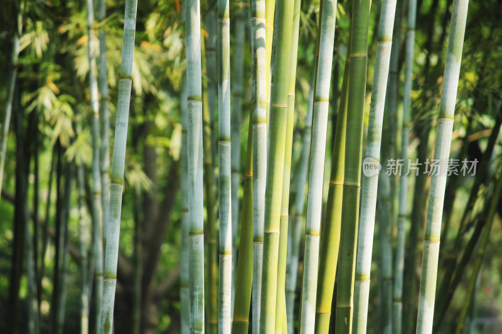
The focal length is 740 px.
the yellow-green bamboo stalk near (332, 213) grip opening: 4 centimeters.
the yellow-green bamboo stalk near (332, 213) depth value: 237 centimeters.
